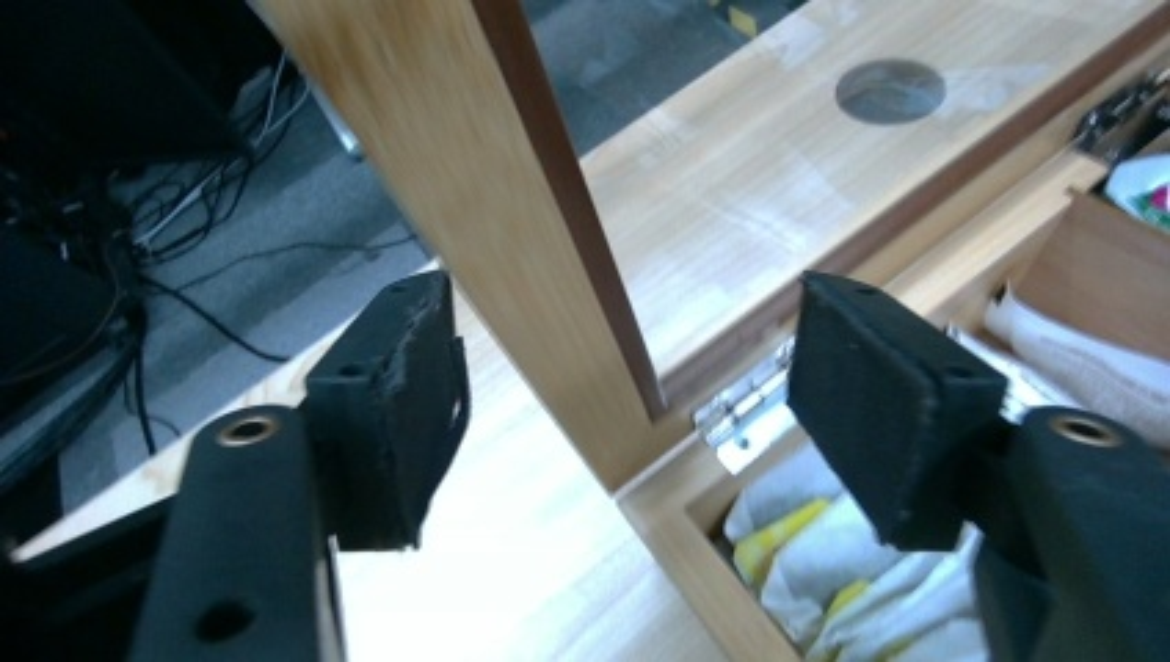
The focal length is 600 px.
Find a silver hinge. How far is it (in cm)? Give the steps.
Position in the image: (746, 420)
Edge pixels: (740, 379), (783, 433)
Span in pixels = sqrt((783 - 740)**2 + (433 - 379)**2) = 69 px
True span ~ 1.8 cm
Distance from the camera = focal length * true span / span in pixels = 600 * 1.8 / 69 = 15.7 cm
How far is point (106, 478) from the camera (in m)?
1.15
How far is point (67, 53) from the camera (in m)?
1.20
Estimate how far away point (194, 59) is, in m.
1.53
